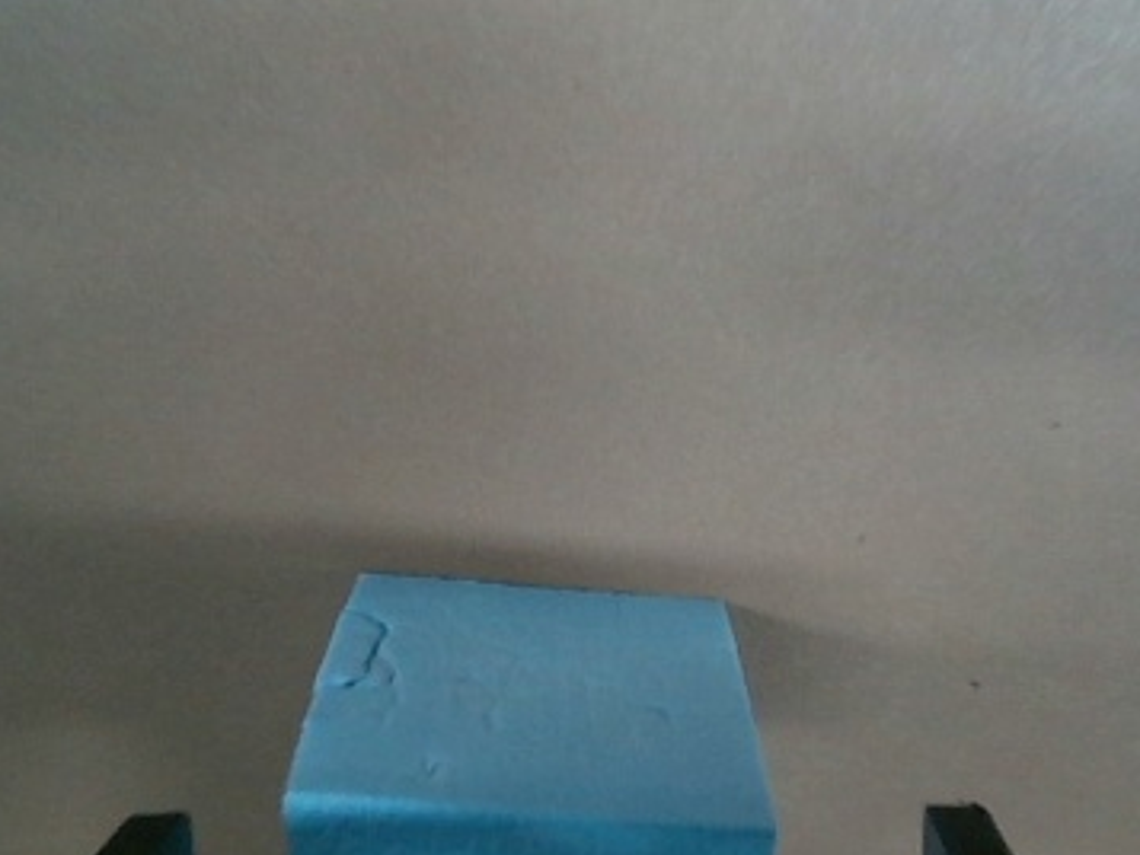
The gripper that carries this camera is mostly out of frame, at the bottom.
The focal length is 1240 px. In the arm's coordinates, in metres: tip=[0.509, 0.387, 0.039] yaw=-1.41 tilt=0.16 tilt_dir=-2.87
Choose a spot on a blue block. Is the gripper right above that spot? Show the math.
Blue block: pixel (531, 827)
Spot straight below the gripper: (561, 834)
Offset right in the image ≈ -0.002 m
Offset up in the image ≈ 0.017 m
Image right, in the arm's axes = (cos(yaw), sin(yaw)) = (cos(-1.41), sin(-1.41)) = (0.160, -0.987)
Image up, in the arm's axes = (-sin(yaw), cos(yaw)) = (0.987, 0.160)
Move = offset right · image right + offset up · image up = -0.002 · (0.160, -0.987) + 0.017 · (0.987, 0.160) = (0.016, 0.005) m
Goal = tip + move = (0.509, 0.387) + (0.016, 0.005) = (0.525, 0.392) m
Distance to move = √(0.016² + 0.005²) = 0.017 m
Lined up (within 0.02 m)? 0.017 < 0.02, so yes
